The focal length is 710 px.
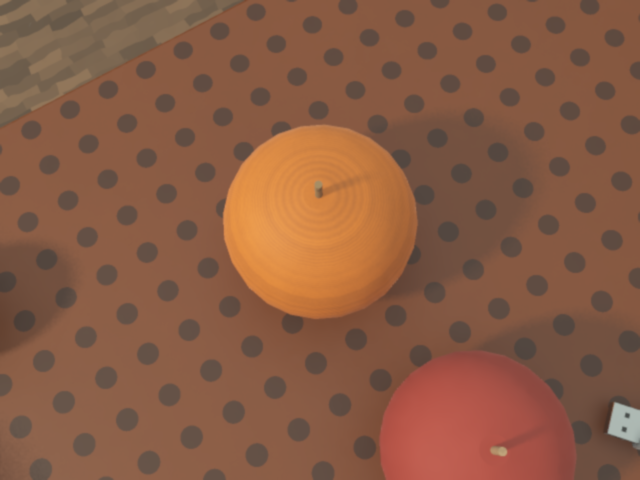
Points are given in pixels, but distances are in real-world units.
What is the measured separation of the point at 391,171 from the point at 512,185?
3.06 inches

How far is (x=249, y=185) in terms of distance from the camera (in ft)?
0.78

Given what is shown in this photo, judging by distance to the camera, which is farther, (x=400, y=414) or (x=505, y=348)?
(x=505, y=348)

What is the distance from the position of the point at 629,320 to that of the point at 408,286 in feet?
0.29

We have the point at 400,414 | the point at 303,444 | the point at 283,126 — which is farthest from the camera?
the point at 283,126

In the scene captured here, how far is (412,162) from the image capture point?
29.8 cm

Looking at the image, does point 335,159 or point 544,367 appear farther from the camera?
point 544,367

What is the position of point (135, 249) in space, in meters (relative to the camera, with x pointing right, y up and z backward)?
(-0.075, -0.004, -0.290)

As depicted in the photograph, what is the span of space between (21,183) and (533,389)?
218mm

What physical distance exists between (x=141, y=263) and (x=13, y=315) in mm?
54

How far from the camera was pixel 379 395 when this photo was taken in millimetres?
275

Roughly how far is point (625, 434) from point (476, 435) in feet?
0.27

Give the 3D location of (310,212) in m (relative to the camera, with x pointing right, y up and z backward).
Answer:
(-0.003, 0.009, -0.227)

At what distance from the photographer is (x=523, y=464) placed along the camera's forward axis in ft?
0.70

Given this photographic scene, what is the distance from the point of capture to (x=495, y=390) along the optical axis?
0.724ft

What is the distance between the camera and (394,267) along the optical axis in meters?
0.24

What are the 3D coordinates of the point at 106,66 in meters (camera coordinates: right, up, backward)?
(-0.345, 0.281, -1.152)

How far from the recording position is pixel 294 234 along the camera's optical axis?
227mm

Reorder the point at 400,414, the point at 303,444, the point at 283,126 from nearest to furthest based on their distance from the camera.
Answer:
the point at 400,414, the point at 303,444, the point at 283,126

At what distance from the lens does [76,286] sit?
0.29 m

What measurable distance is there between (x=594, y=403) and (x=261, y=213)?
0.489 ft

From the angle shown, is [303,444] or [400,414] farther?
[303,444]

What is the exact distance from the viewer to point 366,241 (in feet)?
0.75
